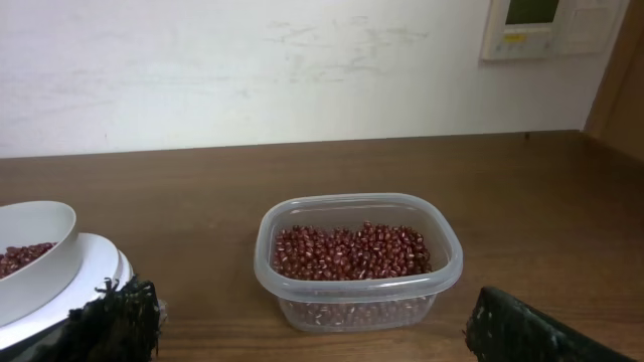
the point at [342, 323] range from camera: 10 inches
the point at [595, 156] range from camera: 22 inches
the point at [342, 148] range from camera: 24 inches
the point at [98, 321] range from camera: 3 inches
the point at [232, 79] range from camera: 22 inches
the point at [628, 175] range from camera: 19 inches
